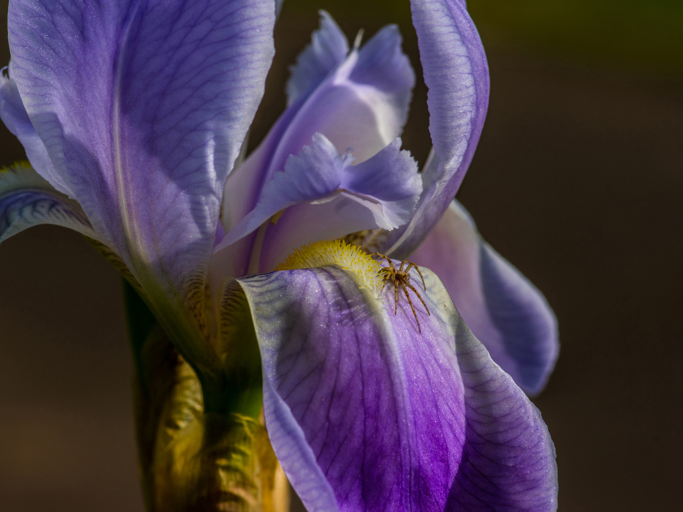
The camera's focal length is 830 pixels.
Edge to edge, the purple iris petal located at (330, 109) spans two centimetres.
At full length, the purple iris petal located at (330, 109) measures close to five centimetres.
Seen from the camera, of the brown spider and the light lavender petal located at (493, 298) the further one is the light lavender petal.
